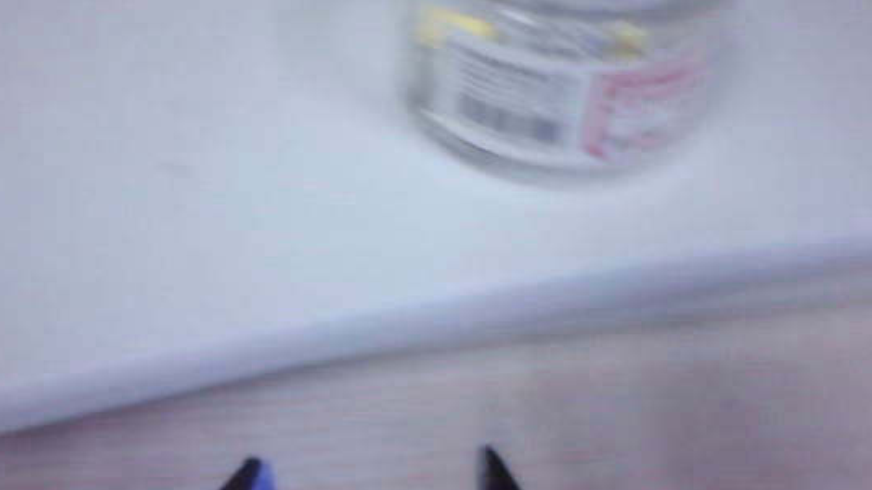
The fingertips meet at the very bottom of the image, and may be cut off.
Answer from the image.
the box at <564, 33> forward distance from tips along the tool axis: 11.8 cm.
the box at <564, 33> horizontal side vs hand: Right.
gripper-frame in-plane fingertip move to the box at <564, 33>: Right: 3.8 cm, up: 2.1 cm.
